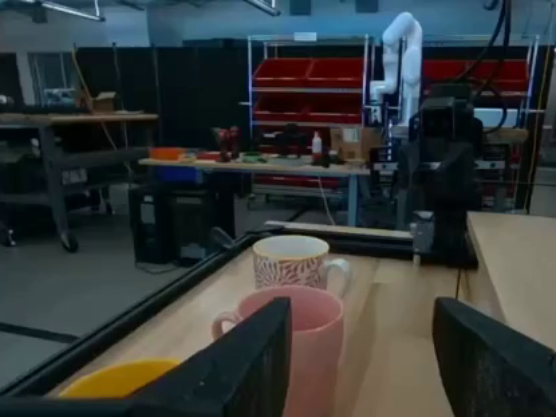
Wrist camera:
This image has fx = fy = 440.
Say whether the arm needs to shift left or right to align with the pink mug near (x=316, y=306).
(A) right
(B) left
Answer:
(B) left
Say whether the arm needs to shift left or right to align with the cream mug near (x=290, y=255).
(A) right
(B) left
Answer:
(B) left
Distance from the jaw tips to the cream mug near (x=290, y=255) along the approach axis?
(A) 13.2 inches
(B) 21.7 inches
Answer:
(A) 13.2 inches
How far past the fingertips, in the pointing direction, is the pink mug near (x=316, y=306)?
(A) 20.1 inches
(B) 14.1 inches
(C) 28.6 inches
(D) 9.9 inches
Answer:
(D) 9.9 inches
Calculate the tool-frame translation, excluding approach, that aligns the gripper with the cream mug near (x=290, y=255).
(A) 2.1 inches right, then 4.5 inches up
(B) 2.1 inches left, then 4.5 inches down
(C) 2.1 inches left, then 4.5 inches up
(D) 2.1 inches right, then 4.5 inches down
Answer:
(B) 2.1 inches left, then 4.5 inches down
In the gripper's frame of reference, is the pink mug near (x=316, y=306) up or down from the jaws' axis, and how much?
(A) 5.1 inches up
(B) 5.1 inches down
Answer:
(B) 5.1 inches down
